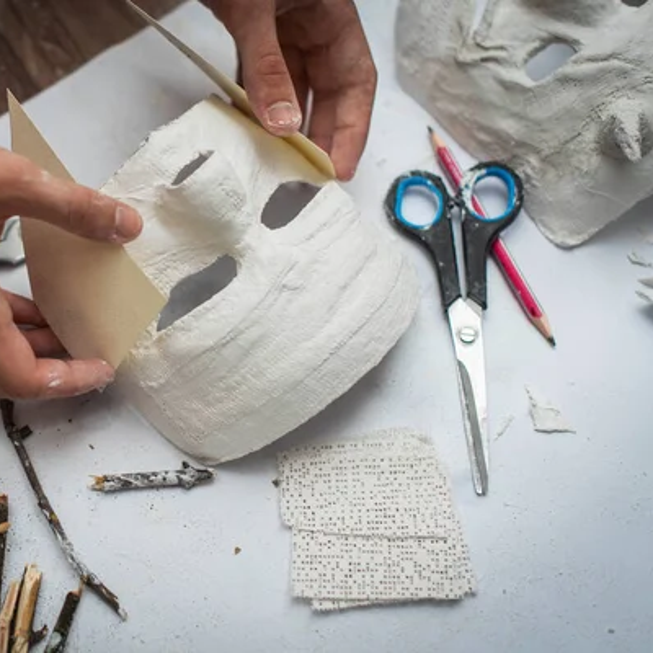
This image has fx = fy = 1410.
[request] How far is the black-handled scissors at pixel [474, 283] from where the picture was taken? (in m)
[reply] 0.872
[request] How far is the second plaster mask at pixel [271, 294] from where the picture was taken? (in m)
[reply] 0.788
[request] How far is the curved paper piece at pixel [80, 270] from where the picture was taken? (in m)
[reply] 0.797
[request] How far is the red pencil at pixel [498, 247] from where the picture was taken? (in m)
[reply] 0.894
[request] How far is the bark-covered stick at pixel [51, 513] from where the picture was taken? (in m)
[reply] 0.845
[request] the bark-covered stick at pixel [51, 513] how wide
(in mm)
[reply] 6
